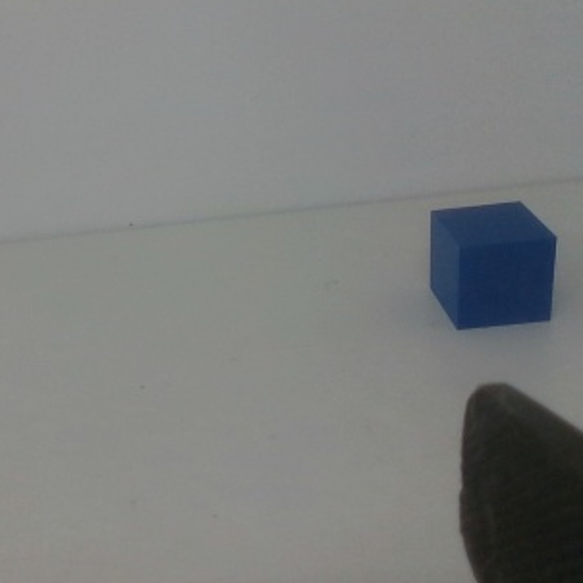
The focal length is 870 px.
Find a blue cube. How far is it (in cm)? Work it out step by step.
Position in the image: (491, 242)
Edges: (431, 266), (553, 266)
Span in the image = 553 − 431 = 122 px
Real span ≈ 6.5 cm
Depth = focal length × real span / span in the image = 870 × 6.5 / 122 = 46.4 cm
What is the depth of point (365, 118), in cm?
62.1
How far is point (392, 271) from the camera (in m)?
0.551
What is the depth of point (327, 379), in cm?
45.3
